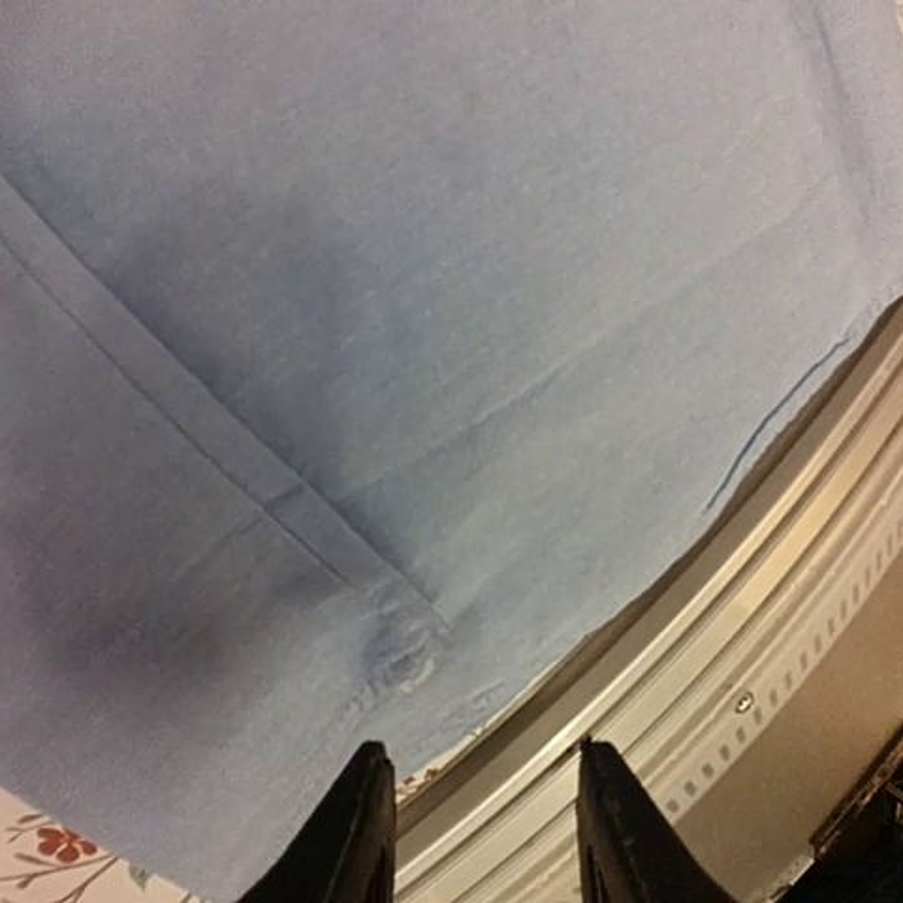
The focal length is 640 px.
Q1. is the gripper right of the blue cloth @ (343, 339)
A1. Yes.

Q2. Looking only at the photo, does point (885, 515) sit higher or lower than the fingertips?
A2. Higher.

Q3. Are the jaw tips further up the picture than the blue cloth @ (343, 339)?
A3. No.

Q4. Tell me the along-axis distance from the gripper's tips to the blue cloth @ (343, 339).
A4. ~42 millimeters.

